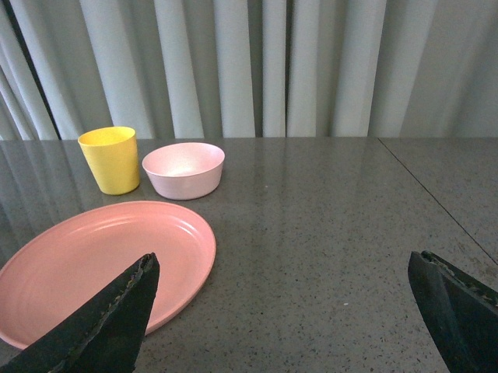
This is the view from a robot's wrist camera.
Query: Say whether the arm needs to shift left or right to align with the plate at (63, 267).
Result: left
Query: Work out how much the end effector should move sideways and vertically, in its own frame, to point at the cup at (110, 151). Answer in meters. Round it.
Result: 0.19 meters to the left and 0.09 meters down
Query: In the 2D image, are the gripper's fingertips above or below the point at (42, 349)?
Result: above
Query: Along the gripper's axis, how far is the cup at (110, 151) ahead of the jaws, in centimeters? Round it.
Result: 31 centimeters
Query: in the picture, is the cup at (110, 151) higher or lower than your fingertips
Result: higher
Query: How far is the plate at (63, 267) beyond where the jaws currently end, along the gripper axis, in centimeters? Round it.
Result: 16 centimeters
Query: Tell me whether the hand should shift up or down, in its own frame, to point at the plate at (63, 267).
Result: down
